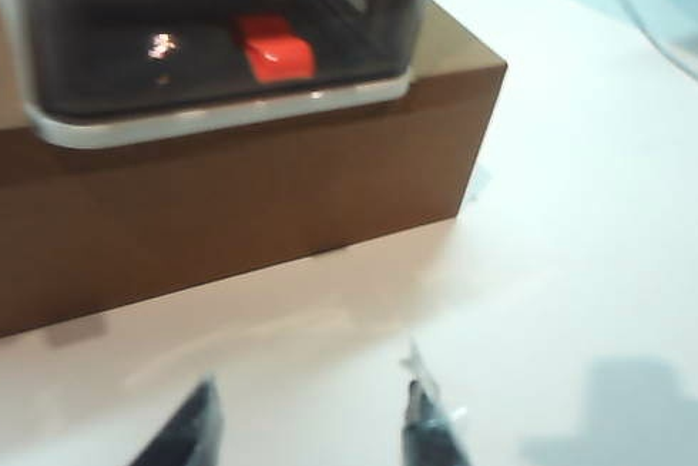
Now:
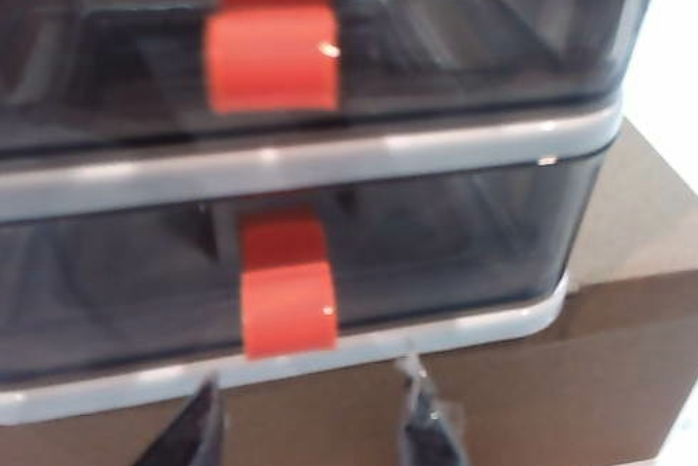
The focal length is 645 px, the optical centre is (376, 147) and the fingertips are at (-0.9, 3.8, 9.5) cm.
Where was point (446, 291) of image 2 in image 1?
[349, 67]
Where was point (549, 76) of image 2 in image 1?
out of view
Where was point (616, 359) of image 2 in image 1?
[435, 131]
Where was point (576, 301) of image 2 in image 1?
[414, 88]
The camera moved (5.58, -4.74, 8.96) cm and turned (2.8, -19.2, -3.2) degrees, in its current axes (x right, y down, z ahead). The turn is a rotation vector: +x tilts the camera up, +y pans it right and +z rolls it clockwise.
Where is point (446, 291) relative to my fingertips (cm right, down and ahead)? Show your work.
Same point in image 1: (349, 67)
Lens distortion: small
Without the rotation = (349, 67) rotated by (-2.8, 19.2, 3.2) degrees = (574, 101)
Disparity in y = 101 - 291 = -190 px
Pixels from centre = 101 - 147 = -46 px
Depth = (focal length * move down - pixels from centre * move ahead) / disparity = (645 * (-4.74) - (-46) * 8.96) / (-190) = (-3057.3 - (-412.16)) / (-190) = -2645.14 / (-190) = 13.9 cm
Right of the camera = (x - centre x) * depth / focal length = (446 - 376) * 13.9 / 645 = 1.5 cm
Down from the camera = (y - centre y) * depth / focal length = (291 - 147) * 13.9 / 645 = 3.1 cm
Offset = (right, down, depth) - fingertips = (1.5, 3.1, 13.9) - (-0.9, 3.8, 9.5) = (2.4, -0.7, 4.4) cm
Would the fingertips close on that exact spot? no
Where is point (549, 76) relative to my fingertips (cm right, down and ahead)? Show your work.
Same point in image 1: out of view, so can't triangulate
Depth ~ 12.0 cm
Right of the camera = (x - centre x) * depth / focal length = (549 - 376) * 12.0 / 645 = 3.2 cm
Down from the camera = (y - centre y) * depth / focal length = (76 - 147) * 12.0 / 645 = -1.3 cm
Offset = (right, down, depth) - fingertips = (3.2, -1.3, 12.0) - (-0.9, 3.8, 9.5) = (4.1, -5.1, 2.5) cm
Would the fingertips close on that exact spot? no
